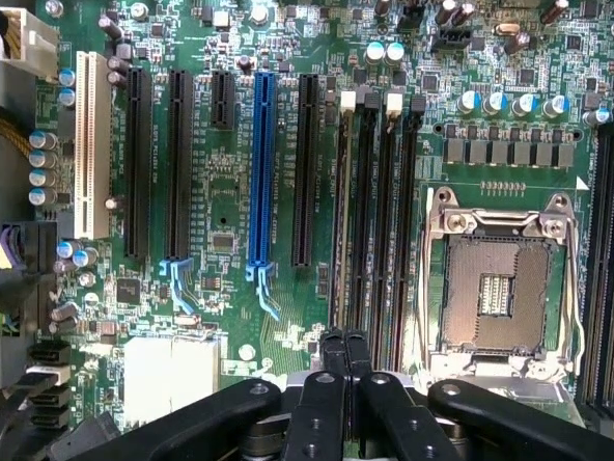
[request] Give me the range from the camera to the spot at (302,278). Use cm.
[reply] around 20.1 centimetres
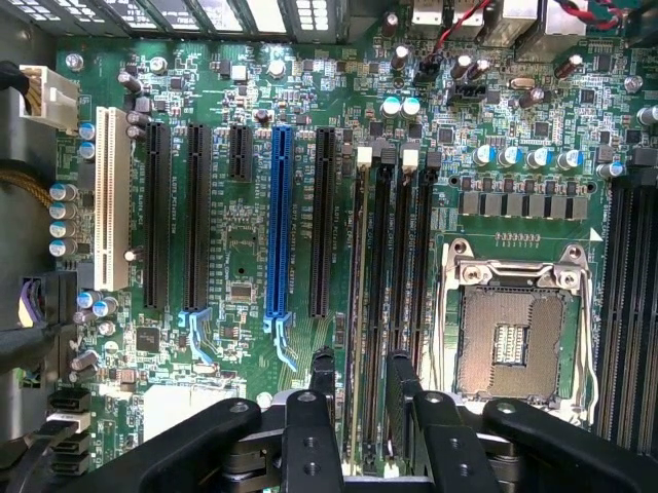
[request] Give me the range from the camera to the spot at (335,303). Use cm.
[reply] around 20.1 centimetres
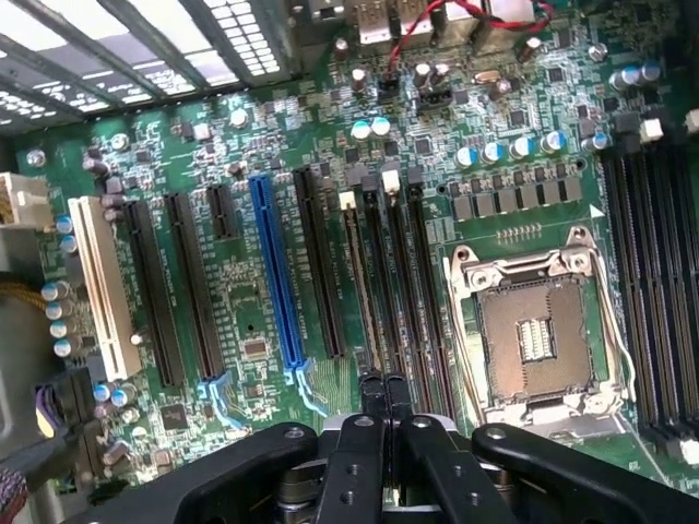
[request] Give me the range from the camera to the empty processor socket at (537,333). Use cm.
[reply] around 20.5 centimetres
